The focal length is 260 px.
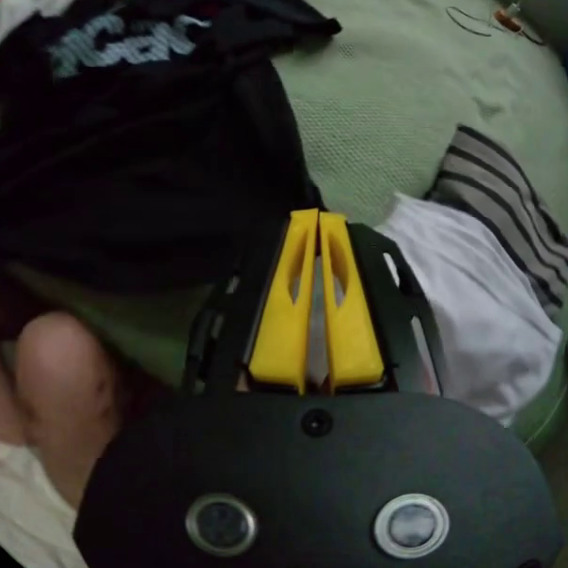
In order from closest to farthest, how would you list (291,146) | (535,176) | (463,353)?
(463,353) → (291,146) → (535,176)

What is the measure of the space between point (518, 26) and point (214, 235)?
48.99 inches

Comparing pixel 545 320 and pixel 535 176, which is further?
pixel 535 176

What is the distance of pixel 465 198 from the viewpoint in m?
0.233

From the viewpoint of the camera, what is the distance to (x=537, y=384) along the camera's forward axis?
0.749 ft

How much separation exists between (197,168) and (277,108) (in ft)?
0.412

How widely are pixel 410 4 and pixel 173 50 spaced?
590mm

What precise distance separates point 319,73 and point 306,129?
0.111m

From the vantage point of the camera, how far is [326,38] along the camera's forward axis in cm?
31.5

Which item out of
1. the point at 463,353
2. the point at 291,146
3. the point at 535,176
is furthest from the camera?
the point at 535,176

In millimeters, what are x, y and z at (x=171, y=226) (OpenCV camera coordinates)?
(-129, -60, 286)

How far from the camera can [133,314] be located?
0.298 metres

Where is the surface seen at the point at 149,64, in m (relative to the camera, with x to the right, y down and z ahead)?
(-0.209, -0.291, 0.267)

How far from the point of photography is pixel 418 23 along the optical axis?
1.136 feet

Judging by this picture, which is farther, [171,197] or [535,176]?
[535,176]

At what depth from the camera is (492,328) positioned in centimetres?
20.6

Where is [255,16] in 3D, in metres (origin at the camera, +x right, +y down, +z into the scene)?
(-0.068, -0.415, 0.280)

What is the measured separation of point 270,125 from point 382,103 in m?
0.194

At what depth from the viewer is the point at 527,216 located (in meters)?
0.233

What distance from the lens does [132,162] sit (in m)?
0.287

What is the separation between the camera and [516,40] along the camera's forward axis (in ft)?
1.315

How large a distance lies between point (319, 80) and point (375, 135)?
0.407 ft

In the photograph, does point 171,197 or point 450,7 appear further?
point 450,7
